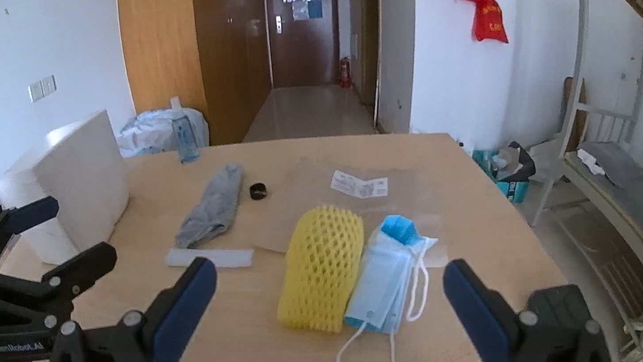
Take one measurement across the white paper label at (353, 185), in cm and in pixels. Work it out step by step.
True size ≈ 7.8 cm
Edge pixels: (331, 182), (387, 190)
Size in pixels = √((387 - 331)² + (190 - 182)²) = 57 px
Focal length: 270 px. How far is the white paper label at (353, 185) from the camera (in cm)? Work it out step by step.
Depth = focal length × true size / size in pixels = 270 × 7.8 / 57 = 36.9 cm
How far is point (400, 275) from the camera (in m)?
0.233
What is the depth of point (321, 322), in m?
0.194
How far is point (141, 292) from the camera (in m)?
0.227
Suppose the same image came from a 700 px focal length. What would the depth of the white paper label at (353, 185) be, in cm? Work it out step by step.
Depth = focal length × true size / size in pixels = 700 × 7.8 / 57 = 95.8 cm
